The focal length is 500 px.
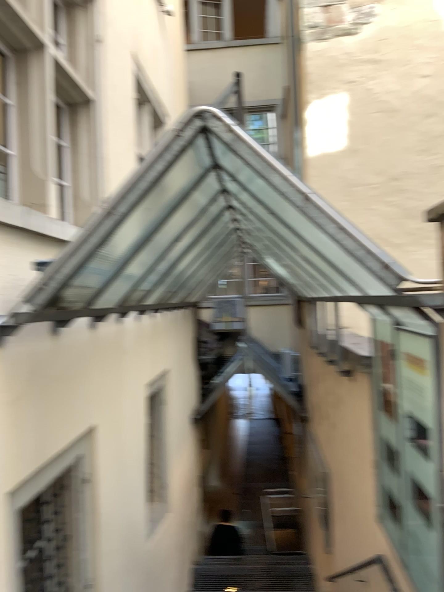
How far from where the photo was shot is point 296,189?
6.64 ft

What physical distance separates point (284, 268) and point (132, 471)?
6.57 ft

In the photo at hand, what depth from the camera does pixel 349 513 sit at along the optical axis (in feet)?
12.2

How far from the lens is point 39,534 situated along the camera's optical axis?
121 inches

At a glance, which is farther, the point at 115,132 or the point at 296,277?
the point at 115,132

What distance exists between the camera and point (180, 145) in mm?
2100

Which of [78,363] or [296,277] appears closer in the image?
[78,363]

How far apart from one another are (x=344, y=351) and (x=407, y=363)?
1.40m

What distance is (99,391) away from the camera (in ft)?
11.5

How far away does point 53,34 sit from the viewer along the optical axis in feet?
10.5

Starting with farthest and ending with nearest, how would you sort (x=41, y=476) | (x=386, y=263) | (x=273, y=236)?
1. (x=273, y=236)
2. (x=41, y=476)
3. (x=386, y=263)

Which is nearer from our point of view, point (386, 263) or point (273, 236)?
point (386, 263)

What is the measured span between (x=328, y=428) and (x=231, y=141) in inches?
122

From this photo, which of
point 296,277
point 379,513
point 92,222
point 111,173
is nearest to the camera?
point 92,222

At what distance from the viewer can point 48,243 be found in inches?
104

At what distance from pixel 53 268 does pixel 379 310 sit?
1.57 m

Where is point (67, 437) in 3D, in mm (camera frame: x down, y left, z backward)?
(834, 910, -2896)

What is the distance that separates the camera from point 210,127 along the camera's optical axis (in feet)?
6.76

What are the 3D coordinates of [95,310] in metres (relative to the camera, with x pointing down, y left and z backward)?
(0.09, 0.75, -2.90)

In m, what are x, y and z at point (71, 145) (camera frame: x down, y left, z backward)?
(-1.08, 1.10, -3.62)

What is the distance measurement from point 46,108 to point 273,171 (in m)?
1.70

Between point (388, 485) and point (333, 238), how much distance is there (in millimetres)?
1513

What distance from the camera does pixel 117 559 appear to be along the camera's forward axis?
362cm
